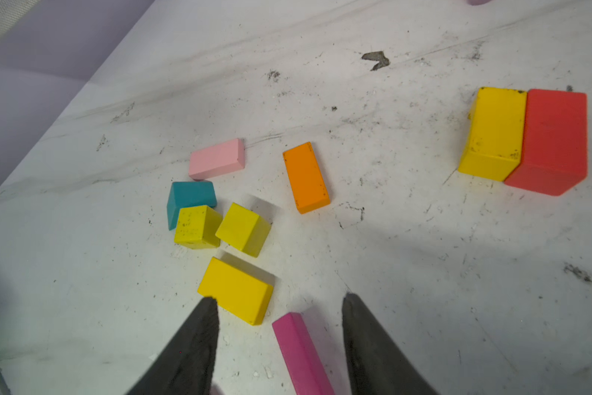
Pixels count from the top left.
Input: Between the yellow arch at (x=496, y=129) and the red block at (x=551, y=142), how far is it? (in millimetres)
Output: The distance is about 29 millimetres.
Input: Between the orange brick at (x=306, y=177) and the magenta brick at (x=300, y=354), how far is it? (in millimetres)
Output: The distance is about 120 millimetres.
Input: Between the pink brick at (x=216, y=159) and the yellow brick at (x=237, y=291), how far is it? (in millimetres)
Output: The distance is about 125 millimetres.
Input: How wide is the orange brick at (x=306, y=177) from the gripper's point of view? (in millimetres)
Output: About 28 millimetres across.
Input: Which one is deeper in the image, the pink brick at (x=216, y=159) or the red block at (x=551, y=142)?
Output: The pink brick.
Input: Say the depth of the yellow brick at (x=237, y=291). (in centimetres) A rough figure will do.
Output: 20 centimetres, roughly.
